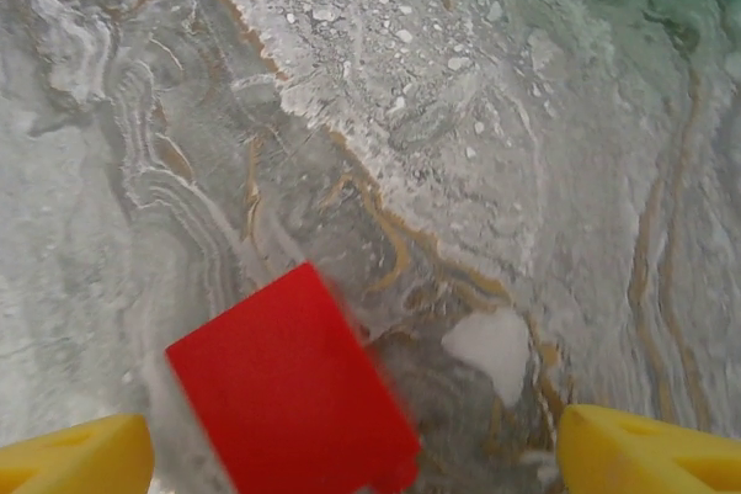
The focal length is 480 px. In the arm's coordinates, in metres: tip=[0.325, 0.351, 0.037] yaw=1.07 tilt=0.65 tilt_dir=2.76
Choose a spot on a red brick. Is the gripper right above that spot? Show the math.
Red brick: pixel (292, 412)
Where the gripper would land: (354, 432)
Offset right in the image ≈ -0.010 m
Offset up in the image ≈ 0.005 m
Image right, in the arm's axes = (cos(yaw), sin(yaw)) = (cos(1.07), sin(1.07)) = (0.480, 0.877)
Image up, in the arm's axes = (-sin(yaw), cos(yaw)) = (-0.877, 0.480)
Move = offset right * image right + offset up * image up = -0.010 * (0.480, 0.877) + 0.005 * (-0.877, 0.480) = (-0.009, -0.006) m
Target = tip + move = (0.325, 0.351) + (-0.009, -0.006) = (0.316, 0.345) m
Distance to move = sqrt((-0.009)^2 + (-0.006)^2) = 0.011 m
Lined up (within 0.02 m)? 0.011 < 0.02, so yes
